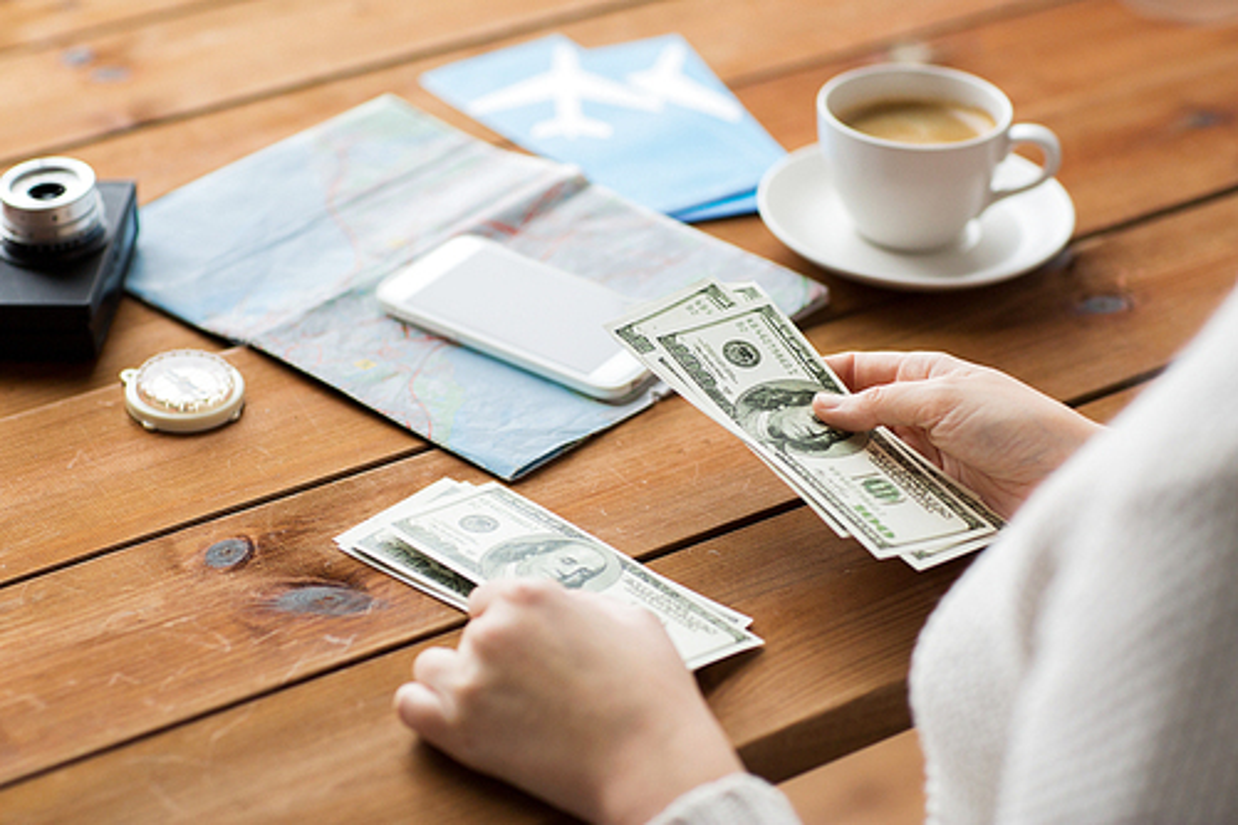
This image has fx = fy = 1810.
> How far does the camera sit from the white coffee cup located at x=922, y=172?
78.1 cm
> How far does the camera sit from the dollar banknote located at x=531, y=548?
65.8 cm
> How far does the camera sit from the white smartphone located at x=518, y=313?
76.4 cm
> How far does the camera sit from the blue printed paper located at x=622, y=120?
91.8 cm
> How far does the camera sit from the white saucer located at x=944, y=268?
80.7 cm
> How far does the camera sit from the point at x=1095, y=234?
83.8 cm
